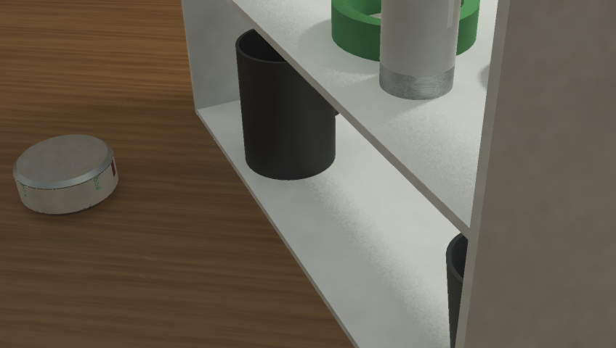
Q1. What's the camera's distance to the spot at column 66, row 38 (centimetres)?
A1. around 94.2 cm

Q2. What's the camera's distance to the can at column 65, row 175 (centimetres)?
A2. around 61.6 cm

Q3. What's the camera's distance to the spot at column 44, row 228 (centimetres)?
A3. around 61.3 cm

Q4. What's the camera's distance to the spot at column 458, row 172 (centimetres)?
A4. around 35.2 cm

Q5. What's the camera's distance to the spot at column 35, row 127 (centimetres)?
A5. around 75.3 cm

